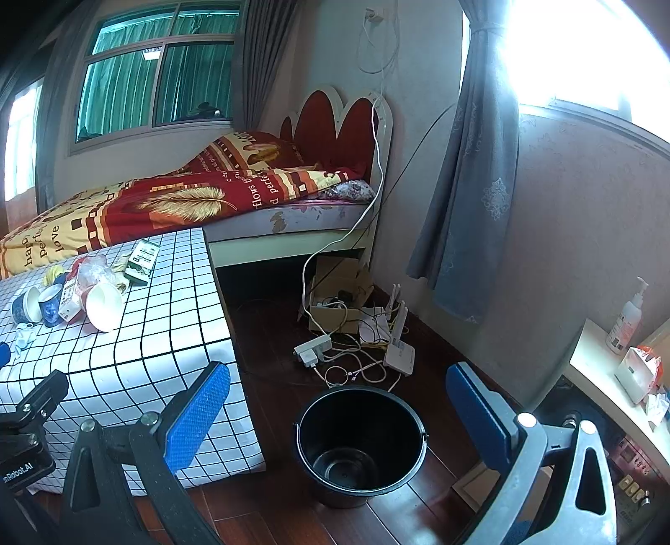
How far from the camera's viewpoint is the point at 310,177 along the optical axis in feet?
3.00

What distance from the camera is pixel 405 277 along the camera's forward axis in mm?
1065

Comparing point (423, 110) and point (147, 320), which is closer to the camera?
point (147, 320)

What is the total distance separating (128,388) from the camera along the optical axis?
241 mm

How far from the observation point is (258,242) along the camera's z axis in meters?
0.88

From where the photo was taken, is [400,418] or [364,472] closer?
[400,418]

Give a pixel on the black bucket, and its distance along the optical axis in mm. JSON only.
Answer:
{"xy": [360, 440], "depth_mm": 568}

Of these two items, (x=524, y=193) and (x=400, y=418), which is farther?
(x=524, y=193)

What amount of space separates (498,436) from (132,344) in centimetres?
38.8

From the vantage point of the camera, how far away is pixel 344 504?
41.3cm

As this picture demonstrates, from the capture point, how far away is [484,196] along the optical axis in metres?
0.52

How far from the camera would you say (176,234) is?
24.78 inches

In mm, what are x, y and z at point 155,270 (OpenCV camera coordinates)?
(-386, -40, 442)

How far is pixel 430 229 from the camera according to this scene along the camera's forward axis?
708mm

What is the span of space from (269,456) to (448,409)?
0.57 metres

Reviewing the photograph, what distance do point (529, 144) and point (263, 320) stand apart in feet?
3.79

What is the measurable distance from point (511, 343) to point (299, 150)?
1687 millimetres

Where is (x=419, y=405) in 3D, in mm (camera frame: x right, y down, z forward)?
(263, 372, 740)
